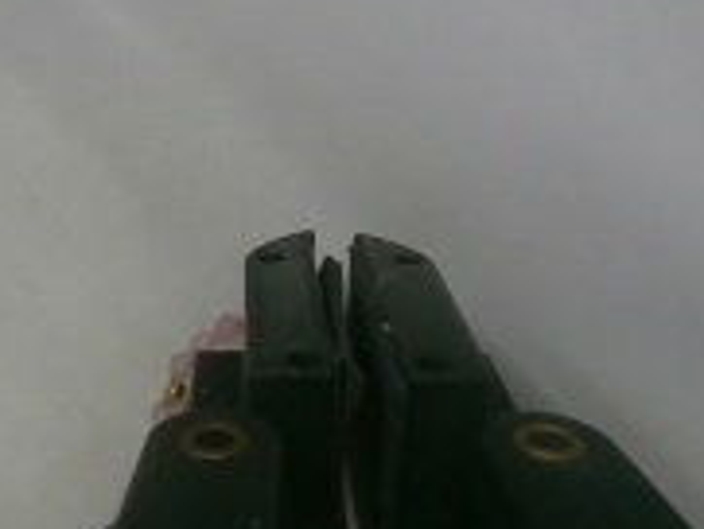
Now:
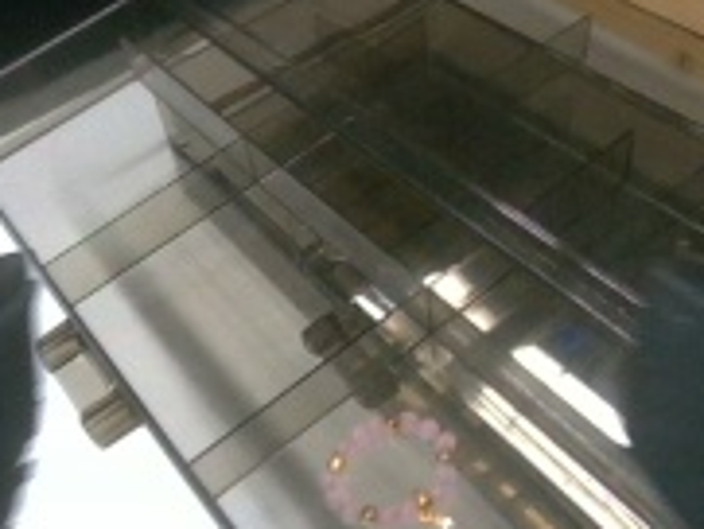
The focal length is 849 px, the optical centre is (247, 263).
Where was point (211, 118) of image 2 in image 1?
out of view
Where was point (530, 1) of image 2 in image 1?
out of view
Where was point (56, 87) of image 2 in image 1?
out of view
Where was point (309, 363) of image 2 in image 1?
out of view
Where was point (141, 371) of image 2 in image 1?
out of view
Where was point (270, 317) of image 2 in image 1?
out of view
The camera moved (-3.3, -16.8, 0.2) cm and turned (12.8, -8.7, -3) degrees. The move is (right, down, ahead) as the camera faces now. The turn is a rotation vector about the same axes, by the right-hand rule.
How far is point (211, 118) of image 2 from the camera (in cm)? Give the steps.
In image 1: out of view, so can't triangulate
Depth ~ 24.4 cm
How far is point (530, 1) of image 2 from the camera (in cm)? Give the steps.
In image 1: out of view, so can't triangulate
Depth ~ 30.5 cm
